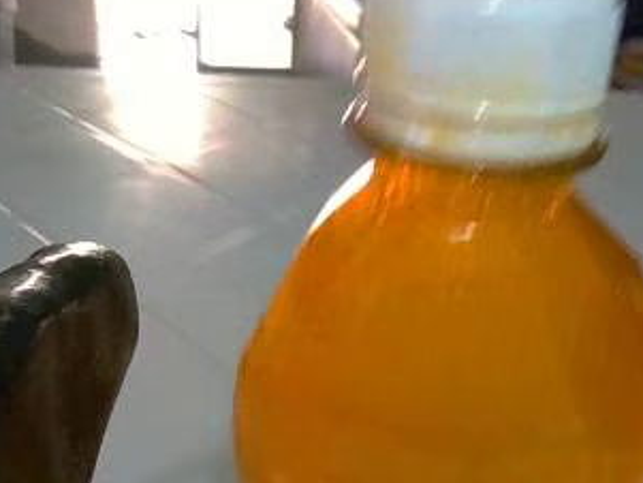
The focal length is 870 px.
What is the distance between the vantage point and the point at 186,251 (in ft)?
1.58

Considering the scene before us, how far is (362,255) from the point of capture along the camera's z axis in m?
0.10

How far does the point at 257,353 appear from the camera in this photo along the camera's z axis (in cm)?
11.5

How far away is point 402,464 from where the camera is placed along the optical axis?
0.10 m

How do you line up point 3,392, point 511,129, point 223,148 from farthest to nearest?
point 223,148 → point 511,129 → point 3,392

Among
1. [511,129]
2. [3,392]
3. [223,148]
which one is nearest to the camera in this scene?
[3,392]

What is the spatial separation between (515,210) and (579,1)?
0.076 feet

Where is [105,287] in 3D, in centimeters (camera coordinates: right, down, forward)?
(-2.3, 0.5, 9.3)

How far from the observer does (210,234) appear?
503 mm

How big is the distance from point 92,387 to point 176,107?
2.077ft

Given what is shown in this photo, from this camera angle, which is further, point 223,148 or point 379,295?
point 223,148

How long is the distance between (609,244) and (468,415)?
0.089ft

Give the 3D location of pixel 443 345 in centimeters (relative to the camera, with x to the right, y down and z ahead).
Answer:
(1.3, 1.2, 9.5)

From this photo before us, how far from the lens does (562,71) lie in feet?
0.29

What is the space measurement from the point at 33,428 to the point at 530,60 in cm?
5.9

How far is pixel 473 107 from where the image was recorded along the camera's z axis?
0.09 meters

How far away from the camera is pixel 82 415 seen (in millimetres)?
83

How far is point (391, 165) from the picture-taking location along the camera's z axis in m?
0.10

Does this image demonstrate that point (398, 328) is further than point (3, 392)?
Yes

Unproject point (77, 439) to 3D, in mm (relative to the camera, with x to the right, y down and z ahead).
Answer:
(-23, 19, 82)

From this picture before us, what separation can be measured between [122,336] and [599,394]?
0.05 m

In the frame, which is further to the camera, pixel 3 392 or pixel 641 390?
pixel 641 390
